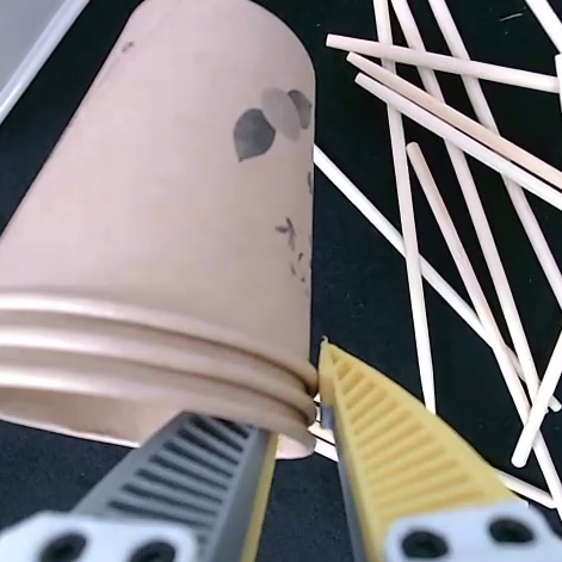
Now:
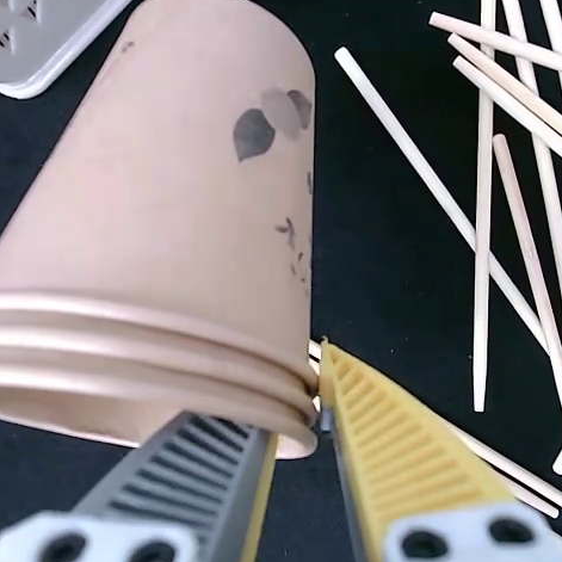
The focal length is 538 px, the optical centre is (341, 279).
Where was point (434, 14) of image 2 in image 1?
[330, 36]
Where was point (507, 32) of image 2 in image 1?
[405, 44]
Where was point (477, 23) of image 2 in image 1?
[375, 39]
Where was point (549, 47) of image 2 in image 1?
[448, 53]
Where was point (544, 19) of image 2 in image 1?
[438, 26]
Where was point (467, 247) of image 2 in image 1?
[396, 254]
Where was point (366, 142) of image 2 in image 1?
hidden
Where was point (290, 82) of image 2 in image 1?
moved
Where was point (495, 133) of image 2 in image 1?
[408, 142]
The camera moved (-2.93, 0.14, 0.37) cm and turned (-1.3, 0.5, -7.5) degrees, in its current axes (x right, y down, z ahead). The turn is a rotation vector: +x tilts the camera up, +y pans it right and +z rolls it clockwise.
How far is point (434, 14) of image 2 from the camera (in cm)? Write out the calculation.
Same point in image 1: (330, 36)
Lens distortion: small
With the camera's turn undone = (330, 36) rotated by (1.3, -0.5, 7.5) degrees = (358, 22)
Disparity in x = 358 - 434 = -76 px
Pixels from centre = 358 - 341 = 17 px
Depth = (focal length × move right - pixels from centre × move ahead) / disparity = (538 × (-2.93) - 17 × 0.37) / (-76) = (-1576.34 - 6.29) / (-76) = -1582.63 / (-76) = 20.8 cm
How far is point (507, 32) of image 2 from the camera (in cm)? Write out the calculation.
Same point in image 1: (405, 44)
Lens distortion: small
With the camera's turn undone = (405, 44) rotated by (1.3, -0.5, 7.5) degrees = (432, 40)
Disparity in x = 432 - 507 = -75 px
Pixels from centre = 432 - 341 = 91 px
Depth = (focal length × move right - pixels from centre × move ahead) / disparity = (538 × (-2.93) - 91 × 0.37) / (-75) = (-1576.34 - 33.67) / (-75) = -1610.01 / (-75) = 21.5 cm
